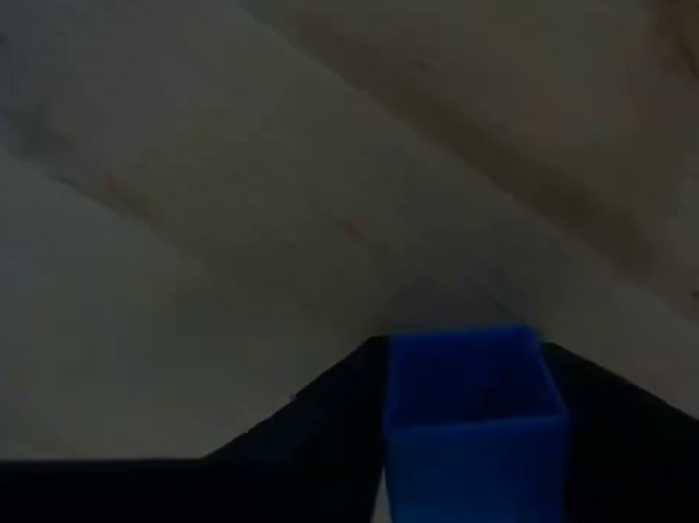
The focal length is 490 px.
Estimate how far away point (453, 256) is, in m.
0.10
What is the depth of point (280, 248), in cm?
9.7
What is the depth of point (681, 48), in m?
0.09
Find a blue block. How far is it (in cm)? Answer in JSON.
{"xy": [492, 438], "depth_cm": 7.8}
